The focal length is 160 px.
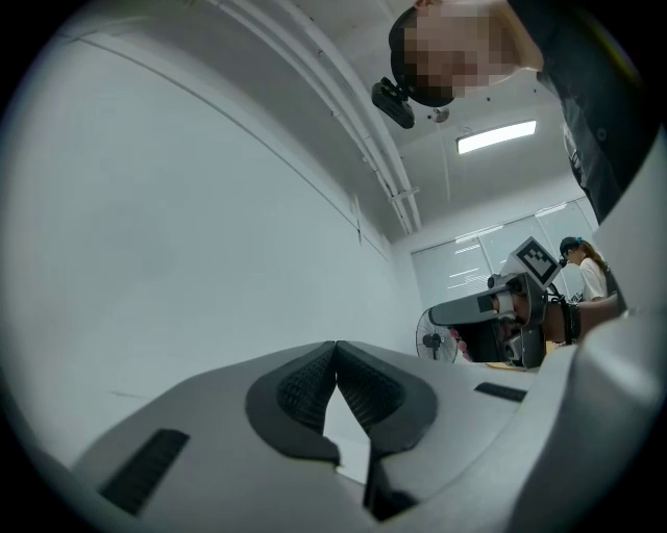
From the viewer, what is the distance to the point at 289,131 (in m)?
1.002

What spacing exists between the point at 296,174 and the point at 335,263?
2.108 ft

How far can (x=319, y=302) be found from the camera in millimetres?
771

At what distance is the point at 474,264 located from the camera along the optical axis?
6.625ft

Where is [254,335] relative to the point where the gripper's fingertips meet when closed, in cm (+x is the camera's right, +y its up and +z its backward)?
(-26.6, -17.6, -34.6)

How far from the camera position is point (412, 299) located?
2.307 metres

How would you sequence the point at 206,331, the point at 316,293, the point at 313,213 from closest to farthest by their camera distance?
the point at 206,331, the point at 316,293, the point at 313,213

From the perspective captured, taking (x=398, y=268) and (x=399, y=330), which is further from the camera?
(x=398, y=268)

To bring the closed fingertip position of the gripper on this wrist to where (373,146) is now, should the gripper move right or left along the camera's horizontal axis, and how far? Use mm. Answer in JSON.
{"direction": "right", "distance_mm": 367}

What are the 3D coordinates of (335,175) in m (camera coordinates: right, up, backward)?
(0.010, 0.941, -1.504)

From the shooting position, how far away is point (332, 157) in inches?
64.63

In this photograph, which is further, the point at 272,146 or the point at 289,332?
the point at 272,146

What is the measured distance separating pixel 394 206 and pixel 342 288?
5.309 feet

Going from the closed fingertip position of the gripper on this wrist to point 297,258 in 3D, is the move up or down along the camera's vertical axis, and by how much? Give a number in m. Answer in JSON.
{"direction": "up", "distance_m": 0.086}

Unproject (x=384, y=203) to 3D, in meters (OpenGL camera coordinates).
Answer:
(0.834, 1.042, -2.463)

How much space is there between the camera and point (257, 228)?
0.589 m

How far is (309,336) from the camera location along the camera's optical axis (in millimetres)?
644

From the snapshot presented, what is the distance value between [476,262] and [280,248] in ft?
9.331

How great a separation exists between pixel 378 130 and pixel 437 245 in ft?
6.555

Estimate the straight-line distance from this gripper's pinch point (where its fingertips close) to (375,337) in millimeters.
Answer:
1237

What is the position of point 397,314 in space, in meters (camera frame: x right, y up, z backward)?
(0.823, -0.642, -1.910)

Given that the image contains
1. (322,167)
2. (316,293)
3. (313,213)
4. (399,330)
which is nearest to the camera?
(316,293)

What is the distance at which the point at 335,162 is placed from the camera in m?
1.636

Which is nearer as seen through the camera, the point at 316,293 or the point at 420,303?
the point at 316,293

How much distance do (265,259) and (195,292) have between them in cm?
27.7

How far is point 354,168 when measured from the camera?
5.990ft

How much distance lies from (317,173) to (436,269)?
7.460 feet
